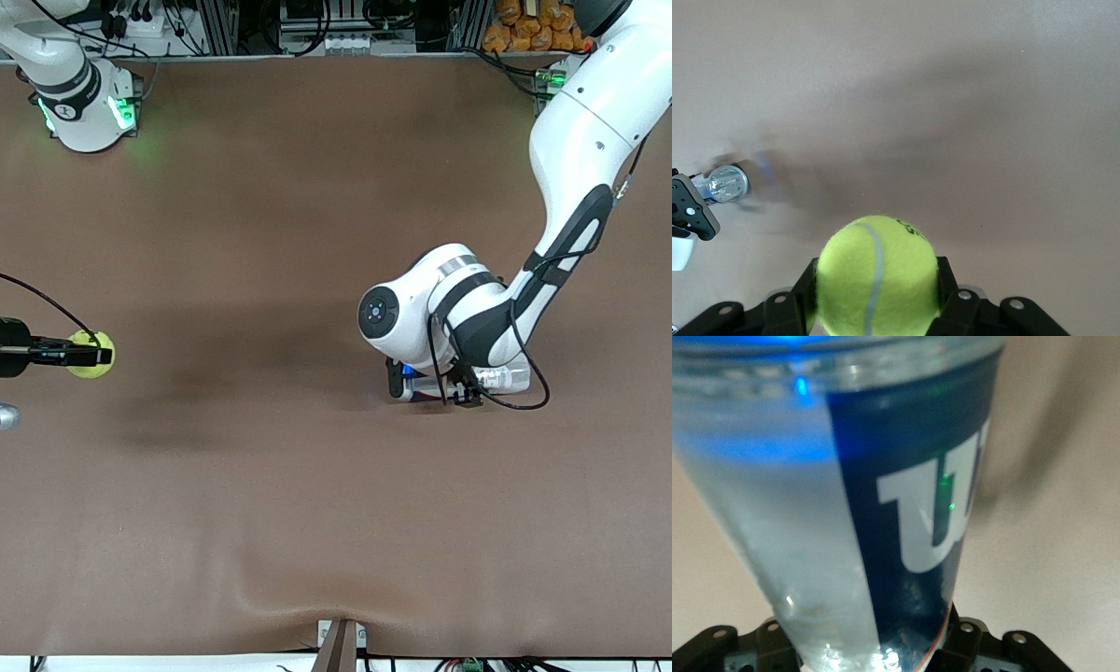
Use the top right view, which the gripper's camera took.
- Say the depth of the surface at [851, 123].
- About 403 mm.
- Tell me how much more distant the surface at [813, 19] is than the surface at [939, 22].
- About 56 mm.
- Need the closer of the ball near [876, 276] and the surface at [756, 298] to the camera.
- The ball near [876, 276].
- How much larger is the depth of the surface at [711, 191] than that of the surface at [1036, 75]?
- About 201 mm.
- Is the surface at [954, 191] at less than 200 mm from the camera? Answer yes or no.
- No.
